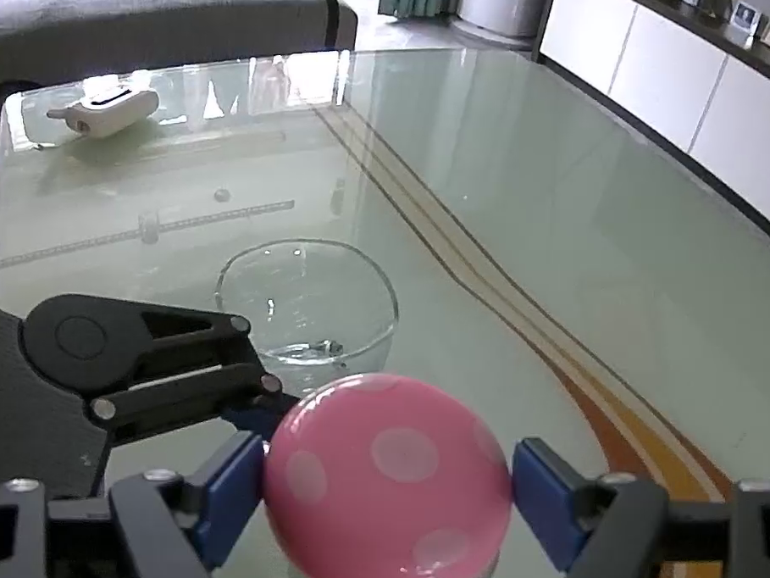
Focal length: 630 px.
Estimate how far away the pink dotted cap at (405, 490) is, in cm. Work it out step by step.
Physical size ≈ 5.3 cm
Endpoints: (264, 490), (511, 490)
Size in pixels = 511 - 264 = 247 px
Depth = focal length × physical size / size in pixels = 630 × 5.3 / 247 = 13.5 cm
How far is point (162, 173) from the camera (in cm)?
51.4
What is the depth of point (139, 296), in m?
0.404
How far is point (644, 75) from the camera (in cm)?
218.4
